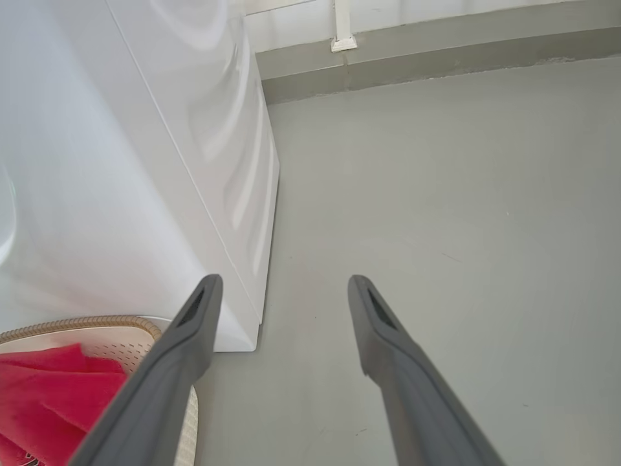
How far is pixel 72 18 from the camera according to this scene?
0.153m

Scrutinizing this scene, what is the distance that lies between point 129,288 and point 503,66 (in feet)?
3.596

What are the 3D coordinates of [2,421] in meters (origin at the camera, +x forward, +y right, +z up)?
(0.242, -0.286, -0.175)

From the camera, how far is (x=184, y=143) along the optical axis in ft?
0.877

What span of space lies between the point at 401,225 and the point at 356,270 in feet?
0.423

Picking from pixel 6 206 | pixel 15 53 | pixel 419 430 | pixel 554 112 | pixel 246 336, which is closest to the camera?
pixel 419 430

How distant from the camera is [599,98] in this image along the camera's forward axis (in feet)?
2.622

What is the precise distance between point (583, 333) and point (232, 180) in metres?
0.487

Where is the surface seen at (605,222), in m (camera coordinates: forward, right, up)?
(0.542, 0.470, 0.016)

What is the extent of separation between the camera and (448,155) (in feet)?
2.354

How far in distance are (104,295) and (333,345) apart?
302 mm

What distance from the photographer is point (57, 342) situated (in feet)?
1.182

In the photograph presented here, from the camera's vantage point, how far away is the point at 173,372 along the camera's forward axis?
65mm

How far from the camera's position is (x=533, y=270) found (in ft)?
1.629

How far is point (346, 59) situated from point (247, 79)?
1.883 ft

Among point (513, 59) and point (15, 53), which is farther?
point (513, 59)

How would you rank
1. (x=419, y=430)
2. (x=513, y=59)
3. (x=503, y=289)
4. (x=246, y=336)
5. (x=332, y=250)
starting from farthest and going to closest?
(x=513, y=59)
(x=332, y=250)
(x=503, y=289)
(x=246, y=336)
(x=419, y=430)

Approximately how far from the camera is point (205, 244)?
29.4 centimetres

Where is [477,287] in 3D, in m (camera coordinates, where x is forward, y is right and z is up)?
(0.487, 0.245, -0.081)

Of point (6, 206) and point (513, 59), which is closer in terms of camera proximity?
point (6, 206)

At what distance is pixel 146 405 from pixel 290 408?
38.7cm

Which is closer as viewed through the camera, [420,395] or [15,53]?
[420,395]

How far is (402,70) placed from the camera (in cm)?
96.1
